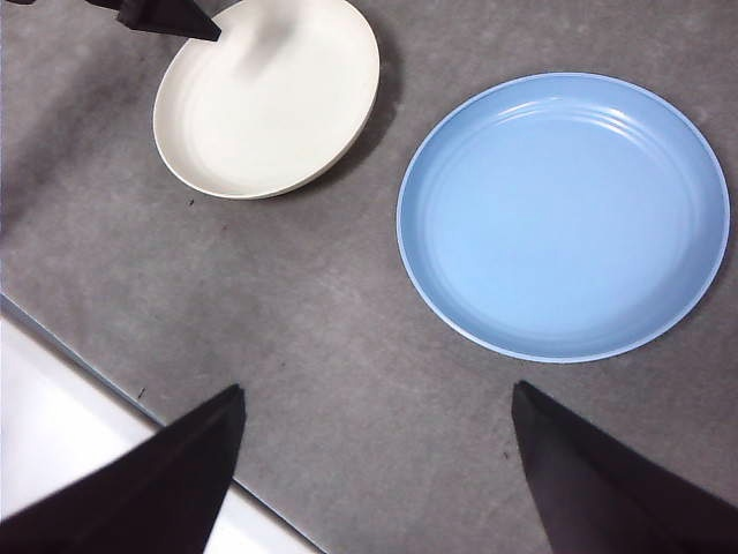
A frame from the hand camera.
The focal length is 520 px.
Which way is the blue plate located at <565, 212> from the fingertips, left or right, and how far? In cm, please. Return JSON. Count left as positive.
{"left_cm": -12}
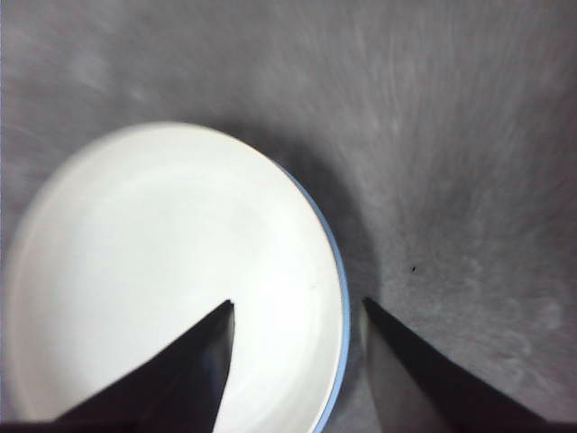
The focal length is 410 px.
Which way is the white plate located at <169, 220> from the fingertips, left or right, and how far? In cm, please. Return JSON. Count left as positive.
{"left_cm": 8}
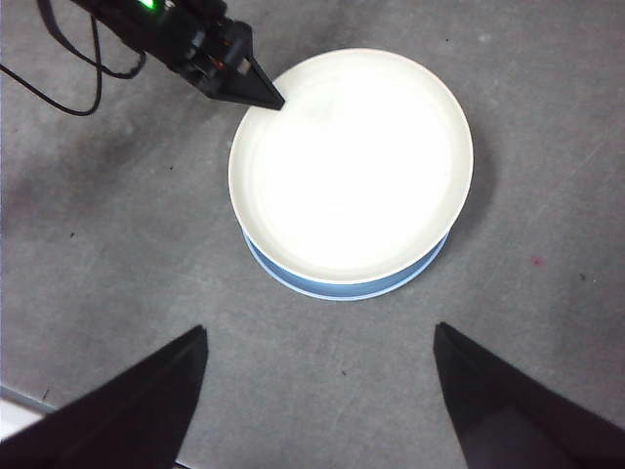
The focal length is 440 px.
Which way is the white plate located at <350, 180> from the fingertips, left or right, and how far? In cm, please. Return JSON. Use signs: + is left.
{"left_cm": -3}
